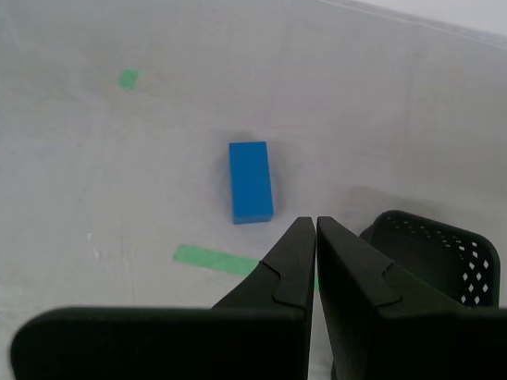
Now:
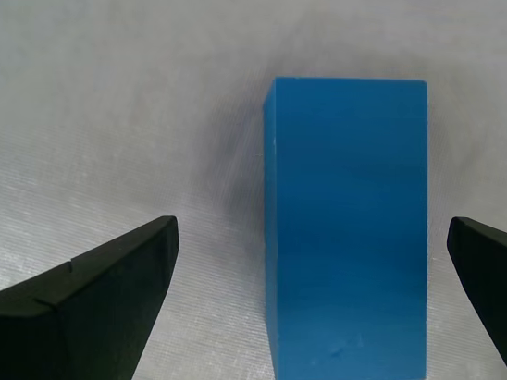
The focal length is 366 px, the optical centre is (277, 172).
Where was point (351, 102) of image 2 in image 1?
[248, 147]
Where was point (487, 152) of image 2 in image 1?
[302, 166]
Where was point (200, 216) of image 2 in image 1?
[210, 190]
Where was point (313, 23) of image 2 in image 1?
[242, 132]
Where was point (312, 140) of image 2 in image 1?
[239, 156]
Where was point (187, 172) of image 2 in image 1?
[206, 177]
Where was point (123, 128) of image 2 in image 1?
[186, 165]
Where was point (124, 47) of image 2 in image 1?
[186, 142]
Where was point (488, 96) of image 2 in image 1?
[300, 149]
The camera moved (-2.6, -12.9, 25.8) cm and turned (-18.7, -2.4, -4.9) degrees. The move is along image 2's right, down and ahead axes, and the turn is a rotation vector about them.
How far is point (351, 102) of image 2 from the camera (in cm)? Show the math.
Same point in image 1: (248, 147)
Lens distortion: small
Corrected for the turn = (248, 147) rotated by (18.7, 2.4, 4.9) degrees = (270, 18)
Disparity in y = 18 - 102 = -84 px
Pixels from centre = 18 - 172 = -154 px
Depth = (focal length * move down - pixels from centre * move ahead) / disparity = (366 * (-12.9) - (-154) * 25.8) / (-84) = (-4721.4 - (-3973.2)) / (-84) = -748.2 / (-84) = 8.9 cm
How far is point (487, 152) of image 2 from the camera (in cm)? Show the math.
Same point in image 1: (302, 166)
Lens distortion: small
Corrected for the turn = (302, 166) rotated by (18.7, 2.4, 4.9) degrees = (325, 44)
Disparity in x = 325 - 487 = -162 px
Pixels from centre = 325 - 277 = 48 px
Depth = (focal length * move right - pixels from centre * move ahead) / disparity = (366 * (-2.6) - 48 * 25.8) / (-162) = (-951.6 - 1238.4) / (-162) = -2190 / (-162) = 13.5 cm
